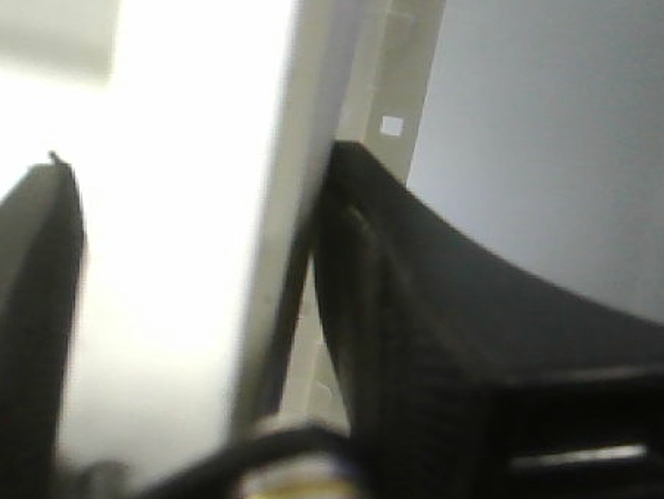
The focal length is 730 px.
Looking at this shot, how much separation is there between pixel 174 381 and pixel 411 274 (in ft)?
0.109

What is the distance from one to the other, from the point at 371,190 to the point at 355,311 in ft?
0.062

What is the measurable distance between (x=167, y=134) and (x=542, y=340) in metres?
0.056

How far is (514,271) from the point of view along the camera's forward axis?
83 mm

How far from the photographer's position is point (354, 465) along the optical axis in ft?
0.220

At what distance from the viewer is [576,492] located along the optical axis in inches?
2.43

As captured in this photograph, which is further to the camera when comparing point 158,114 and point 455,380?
point 158,114

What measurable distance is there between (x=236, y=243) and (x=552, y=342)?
0.149 feet

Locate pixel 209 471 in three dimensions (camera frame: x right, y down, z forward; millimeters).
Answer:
(-10, 19, 63)

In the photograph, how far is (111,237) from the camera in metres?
0.093

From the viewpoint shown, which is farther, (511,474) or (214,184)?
(214,184)

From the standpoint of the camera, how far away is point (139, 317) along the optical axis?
93mm

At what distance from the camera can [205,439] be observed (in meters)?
0.092

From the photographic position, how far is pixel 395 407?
3.18 inches

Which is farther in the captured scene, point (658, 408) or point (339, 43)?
point (339, 43)

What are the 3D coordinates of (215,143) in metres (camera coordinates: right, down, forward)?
(-0.015, -0.014, 0.094)

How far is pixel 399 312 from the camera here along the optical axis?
80mm

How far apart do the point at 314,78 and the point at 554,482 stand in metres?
0.066

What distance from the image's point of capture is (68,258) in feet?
0.351

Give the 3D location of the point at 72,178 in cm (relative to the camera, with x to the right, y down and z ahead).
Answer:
(-4.1, -1.1, 11.9)
